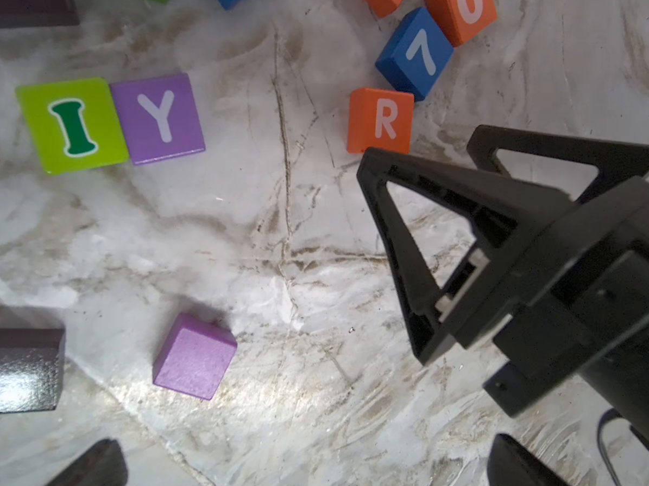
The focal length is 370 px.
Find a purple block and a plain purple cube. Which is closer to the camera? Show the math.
Purple block: at (155, 103), depth ≈ 14.3 cm
Plain purple cube: at (198, 350), depth ≈ 17.2 cm
Depths: 14.3 < 17.2
Closer: purple block
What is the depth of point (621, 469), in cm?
40.8
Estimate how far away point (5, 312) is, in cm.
15.2
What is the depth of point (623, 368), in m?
0.110
